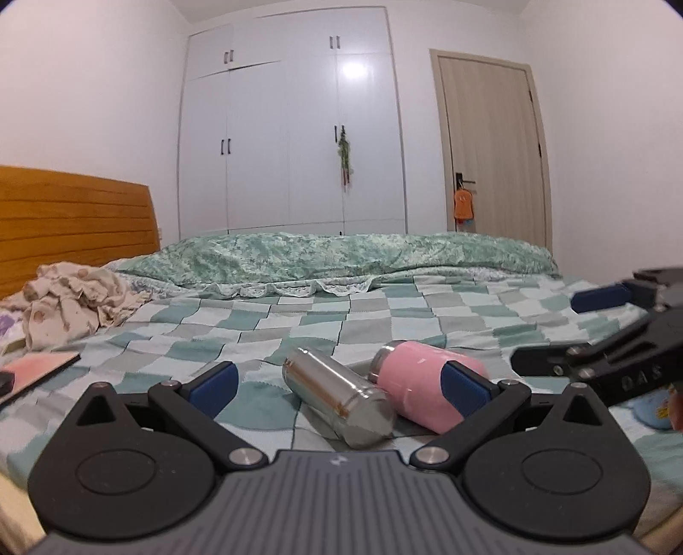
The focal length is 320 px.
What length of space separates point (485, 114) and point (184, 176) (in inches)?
92.57

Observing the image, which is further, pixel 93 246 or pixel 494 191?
pixel 494 191

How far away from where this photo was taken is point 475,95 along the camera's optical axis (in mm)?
1969

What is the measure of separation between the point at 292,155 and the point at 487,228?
1.492 meters

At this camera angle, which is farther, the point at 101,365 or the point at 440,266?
the point at 440,266

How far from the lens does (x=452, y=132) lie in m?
2.031

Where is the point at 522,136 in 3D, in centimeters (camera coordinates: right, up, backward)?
(140.2, 114.0, -199.8)

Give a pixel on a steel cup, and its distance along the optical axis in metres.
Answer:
[337, 395], 0.280 metres

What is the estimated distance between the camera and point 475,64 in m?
1.919

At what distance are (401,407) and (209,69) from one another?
2780mm

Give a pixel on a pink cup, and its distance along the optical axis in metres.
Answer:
(421, 387), 0.278 metres

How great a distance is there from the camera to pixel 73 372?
38.9 centimetres

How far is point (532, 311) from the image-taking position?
64.6cm

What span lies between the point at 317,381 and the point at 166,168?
232.0 cm

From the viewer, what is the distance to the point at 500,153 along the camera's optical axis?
2034 millimetres

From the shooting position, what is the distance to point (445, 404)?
0.842ft

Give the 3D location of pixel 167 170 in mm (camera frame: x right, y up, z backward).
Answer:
(-1295, 838, -2014)

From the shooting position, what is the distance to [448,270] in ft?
3.213

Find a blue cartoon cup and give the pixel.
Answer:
(653,408)
